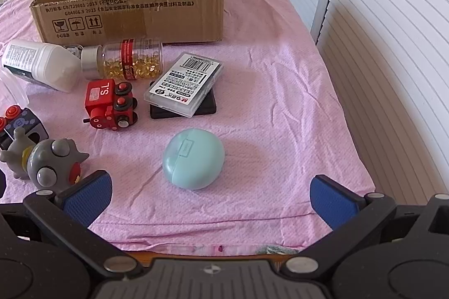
The side of the image the red toy train must move toward to reach the teal oval case at (193, 159) is the right.
In image terms, the vertical direction the teal oval case at (193, 159) must move to reach the red toy train is up.
